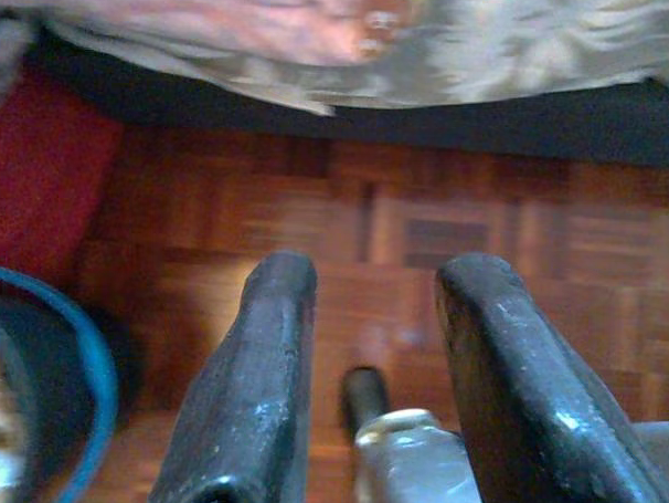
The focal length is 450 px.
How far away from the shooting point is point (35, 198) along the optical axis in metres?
0.603

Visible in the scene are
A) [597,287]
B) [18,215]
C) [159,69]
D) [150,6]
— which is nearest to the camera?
[150,6]

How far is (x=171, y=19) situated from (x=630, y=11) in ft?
1.209

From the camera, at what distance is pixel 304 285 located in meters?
0.085

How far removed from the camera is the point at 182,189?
79.2 centimetres

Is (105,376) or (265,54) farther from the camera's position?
(105,376)

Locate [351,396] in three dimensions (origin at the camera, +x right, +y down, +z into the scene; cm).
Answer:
(2.4, 20.8, 63.6)

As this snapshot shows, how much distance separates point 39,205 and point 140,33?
34.6 cm

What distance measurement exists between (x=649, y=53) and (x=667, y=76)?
0.053 metres

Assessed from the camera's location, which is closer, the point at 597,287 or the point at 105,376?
the point at 105,376

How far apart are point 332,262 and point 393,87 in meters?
0.337

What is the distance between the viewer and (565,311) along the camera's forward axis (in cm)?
70.1

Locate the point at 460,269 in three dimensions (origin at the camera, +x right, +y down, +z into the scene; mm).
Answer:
(26, 4, 91)

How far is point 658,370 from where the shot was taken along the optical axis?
2.220 feet

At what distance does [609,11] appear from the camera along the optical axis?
1.102ft

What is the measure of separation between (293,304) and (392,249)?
2.141ft

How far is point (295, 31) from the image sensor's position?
1.173 ft

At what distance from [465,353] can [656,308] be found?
786mm

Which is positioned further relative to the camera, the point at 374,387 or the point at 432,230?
the point at 432,230

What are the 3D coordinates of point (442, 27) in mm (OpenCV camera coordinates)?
(89, -186, 364)

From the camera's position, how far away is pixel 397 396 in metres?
0.678

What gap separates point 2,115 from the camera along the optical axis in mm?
511

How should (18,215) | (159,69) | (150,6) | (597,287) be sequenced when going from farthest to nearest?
(597,287) > (18,215) > (159,69) > (150,6)
